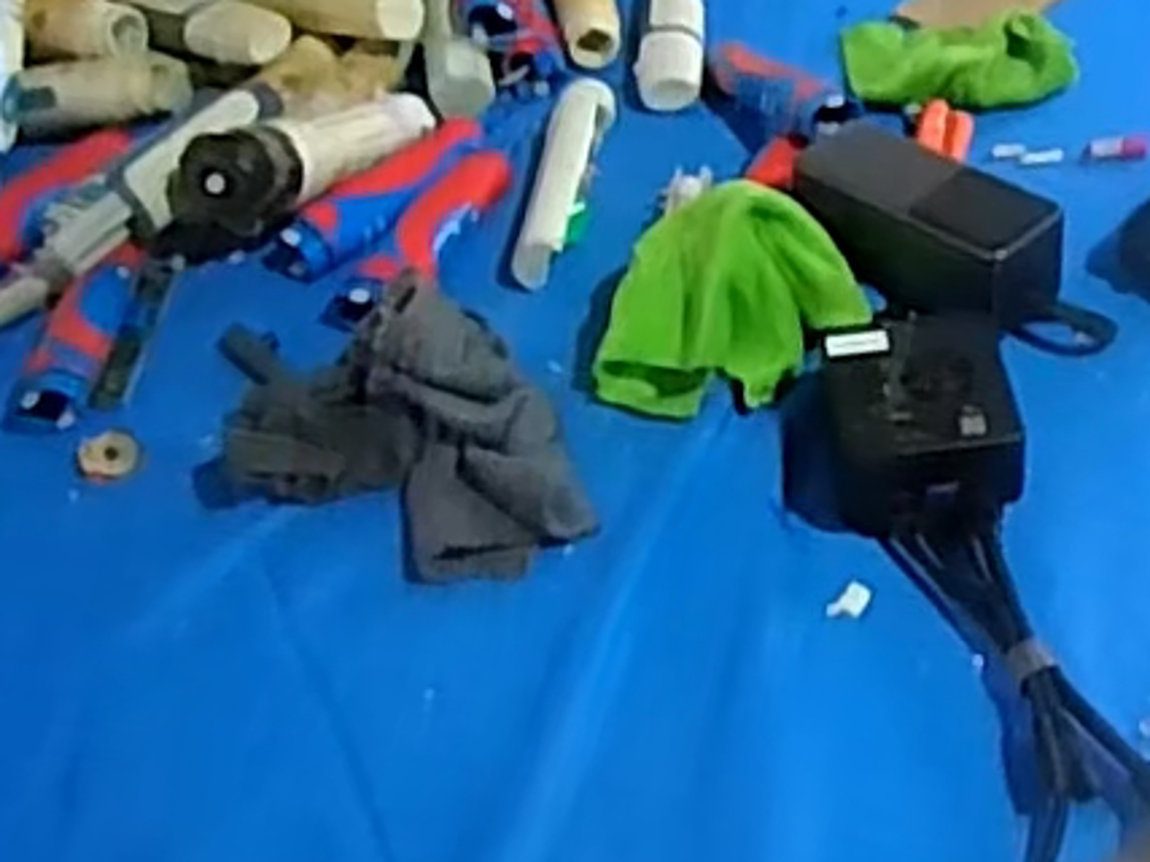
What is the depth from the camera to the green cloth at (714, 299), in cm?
69.2
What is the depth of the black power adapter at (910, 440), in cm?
63.6
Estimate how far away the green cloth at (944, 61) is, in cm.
86.0
